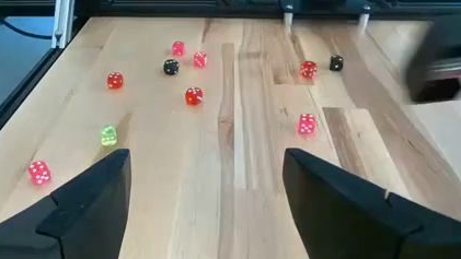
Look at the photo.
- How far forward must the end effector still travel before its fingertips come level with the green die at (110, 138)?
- 0.19 metres
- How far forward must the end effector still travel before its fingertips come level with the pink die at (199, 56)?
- 0.32 metres
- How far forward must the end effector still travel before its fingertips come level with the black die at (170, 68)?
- 0.30 metres
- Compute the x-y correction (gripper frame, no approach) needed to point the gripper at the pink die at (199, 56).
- 0.01 metres right, 0.04 metres down
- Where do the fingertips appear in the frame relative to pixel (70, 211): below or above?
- above
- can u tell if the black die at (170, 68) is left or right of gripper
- left
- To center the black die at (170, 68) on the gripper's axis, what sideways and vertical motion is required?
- 0.02 metres left, 0.05 metres down
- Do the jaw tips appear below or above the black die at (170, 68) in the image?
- below
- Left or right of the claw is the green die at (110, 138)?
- left
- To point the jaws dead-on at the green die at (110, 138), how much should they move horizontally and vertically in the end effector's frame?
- 0.07 metres left, 0.09 metres down
